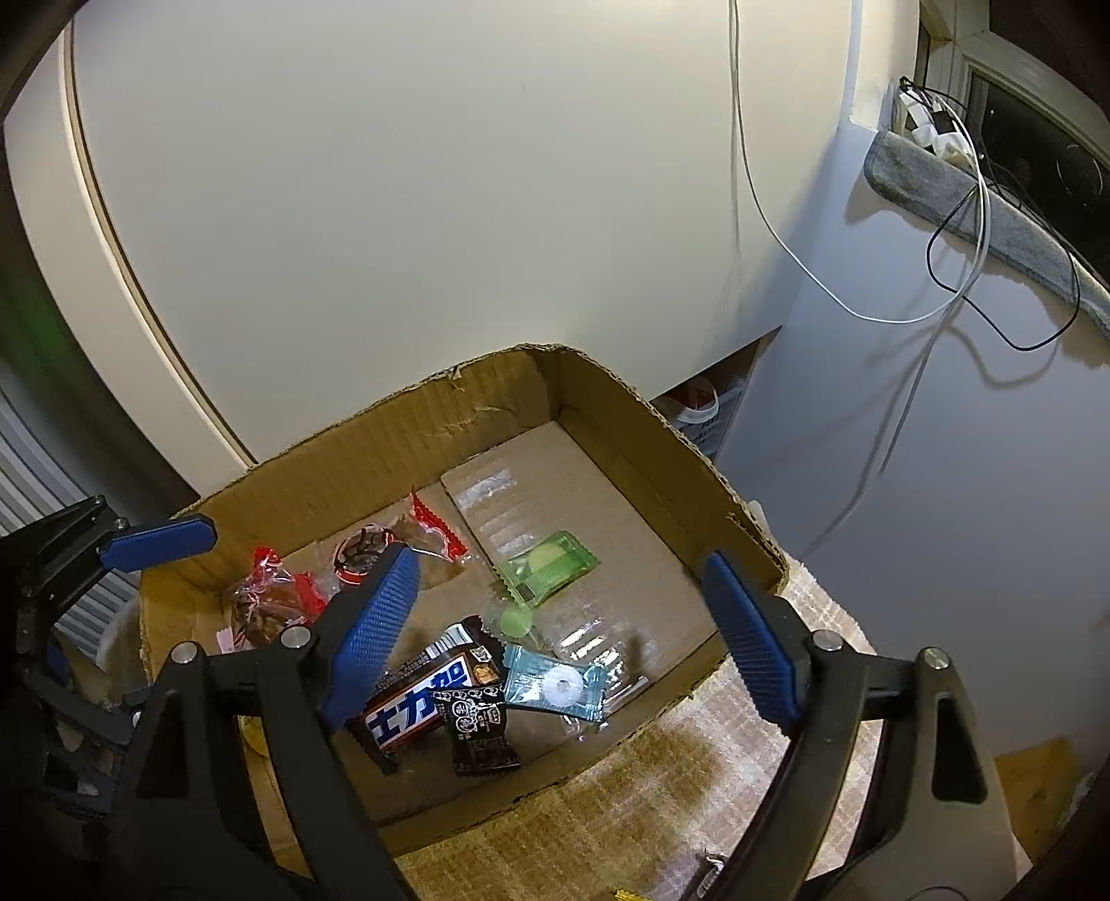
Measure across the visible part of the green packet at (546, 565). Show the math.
Physical size ≈ 2.2 cm
Opposite edges: (534, 547), (562, 588)
Size in pixels = √((562 − 534)² + (588 − 547)²) = 50 px
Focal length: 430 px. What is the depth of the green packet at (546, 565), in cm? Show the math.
Distance from the camera = focal length × physical size ÷ size in pixels = 430 × 2.2 ÷ 50 = 18.9 cm
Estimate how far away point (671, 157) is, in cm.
24.6
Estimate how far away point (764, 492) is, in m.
0.735
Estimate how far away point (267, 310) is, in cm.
16.9
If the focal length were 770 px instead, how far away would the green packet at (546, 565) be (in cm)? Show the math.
Distance from the camera = focal length × physical size ÷ size in pixels = 770 × 2.2 ÷ 50 = 33.9 cm
